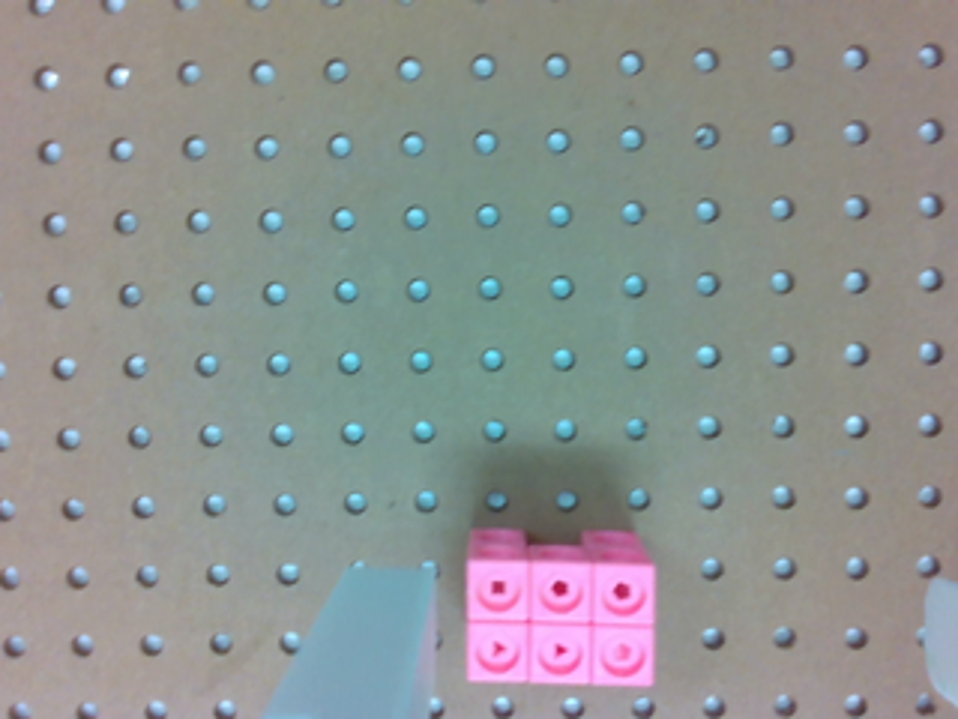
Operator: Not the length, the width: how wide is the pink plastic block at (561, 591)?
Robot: Approximately 0.018 m
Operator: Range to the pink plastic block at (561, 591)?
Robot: Approximately 0.291 m
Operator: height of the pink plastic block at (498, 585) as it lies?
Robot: Approximately 0.040 m
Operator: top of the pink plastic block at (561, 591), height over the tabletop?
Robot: Approximately 0.040 m
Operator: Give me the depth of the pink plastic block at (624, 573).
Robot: Approximately 0.287 m
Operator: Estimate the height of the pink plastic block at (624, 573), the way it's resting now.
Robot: Approximately 0.040 m
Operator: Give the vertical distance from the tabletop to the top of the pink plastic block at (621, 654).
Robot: Approximately 0.039 m
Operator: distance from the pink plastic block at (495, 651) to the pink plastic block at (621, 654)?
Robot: Approximately 0.040 m
